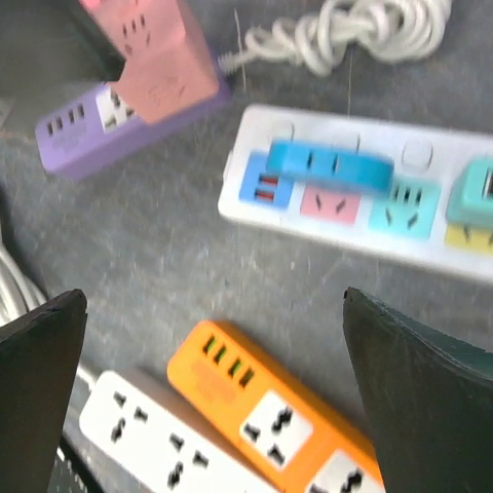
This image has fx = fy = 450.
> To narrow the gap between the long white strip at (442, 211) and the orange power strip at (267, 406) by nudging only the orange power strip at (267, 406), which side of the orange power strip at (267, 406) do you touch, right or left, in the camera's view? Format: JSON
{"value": "left"}
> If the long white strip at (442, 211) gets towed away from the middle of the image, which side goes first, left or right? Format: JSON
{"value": "right"}
